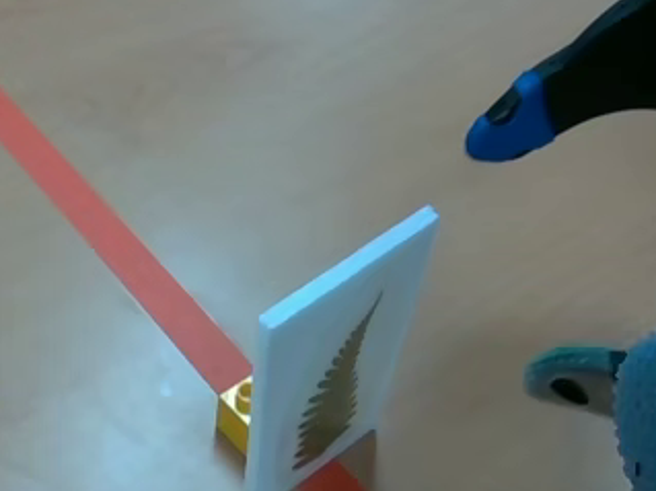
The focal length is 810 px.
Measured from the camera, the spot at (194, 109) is 40cm away.
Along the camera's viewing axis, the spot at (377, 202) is 38cm out.
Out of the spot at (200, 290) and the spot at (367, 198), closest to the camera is the spot at (200, 290).
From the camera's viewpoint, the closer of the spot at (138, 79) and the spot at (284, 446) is the spot at (284, 446).
